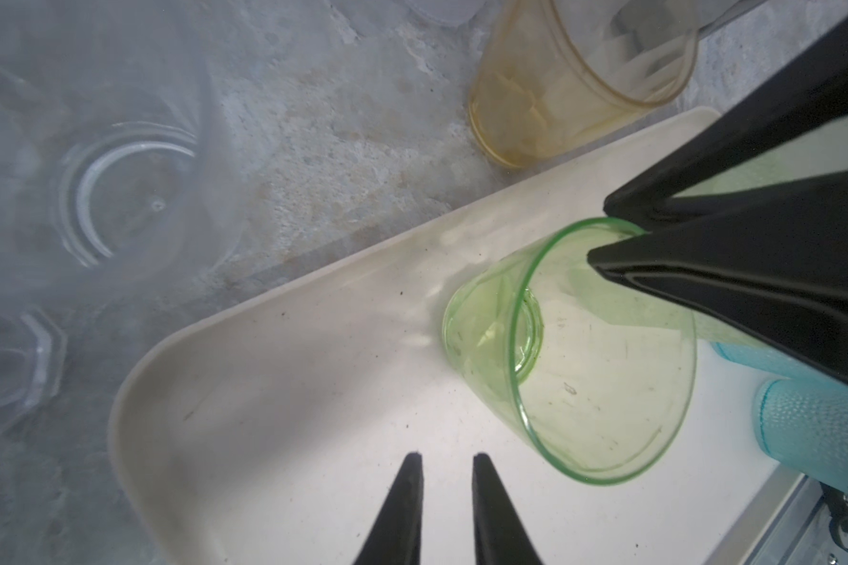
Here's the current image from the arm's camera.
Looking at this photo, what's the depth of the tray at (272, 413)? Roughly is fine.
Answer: 131 millimetres
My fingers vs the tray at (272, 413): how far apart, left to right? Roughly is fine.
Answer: Left: 72 millimetres
